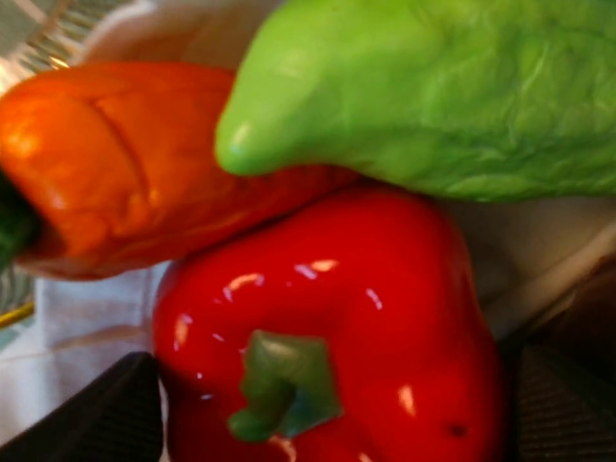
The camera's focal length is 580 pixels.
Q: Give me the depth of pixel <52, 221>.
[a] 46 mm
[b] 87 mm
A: b
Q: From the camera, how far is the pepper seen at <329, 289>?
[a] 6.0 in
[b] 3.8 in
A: b
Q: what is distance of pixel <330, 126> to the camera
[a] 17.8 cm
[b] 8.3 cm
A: b
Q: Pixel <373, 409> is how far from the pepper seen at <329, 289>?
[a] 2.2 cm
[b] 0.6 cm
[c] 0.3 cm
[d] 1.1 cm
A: a
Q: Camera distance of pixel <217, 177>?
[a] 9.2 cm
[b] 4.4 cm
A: a
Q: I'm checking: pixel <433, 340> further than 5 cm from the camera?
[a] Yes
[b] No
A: a
